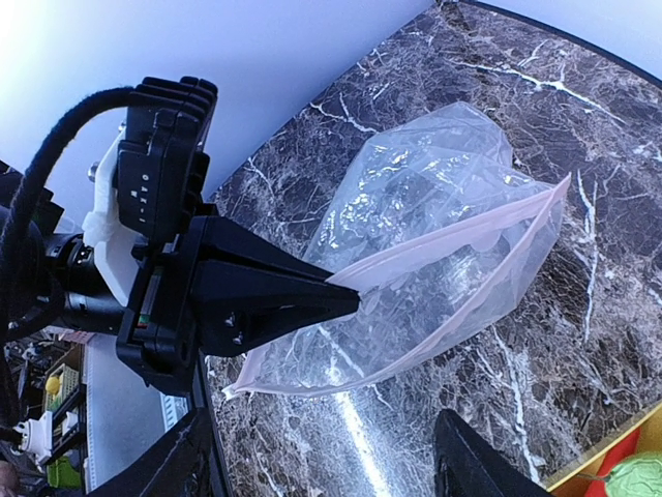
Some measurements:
Q: Roughly how far is the spot at (208,325) from the spot at (176,457) in the actual scene? In centimetres, please.
A: Just about 9.0cm.
Q: Roughly how far is the spot at (524,372) from the spot at (532,468) in the actual scene? In centimetres, please.
A: Just about 8.3cm.
Q: Roughly how far is the spot at (223,449) from the spot at (485,89) in the actual scene? In centimetres, please.
A: Just about 58.3cm.
Q: I'd like the distance from the camera to the spot at (290,171). In centimetres, please.
A: I'd estimate 56.9cm.
Q: The spot at (524,372) or the spot at (176,457), farther from camera?
A: The farther one is the spot at (524,372).
Q: Measure how much further back the spot at (223,449) is relative to the spot at (208,325). In centimetres, please.
A: Approximately 24.7cm.
Q: From the camera's point of view, is the spot at (532,468) more than 50cm away? Reply YES or NO.
A: NO
Q: Is the spot at (485,89) nearer than 24cm to the camera or not? Reply YES or NO.
A: NO
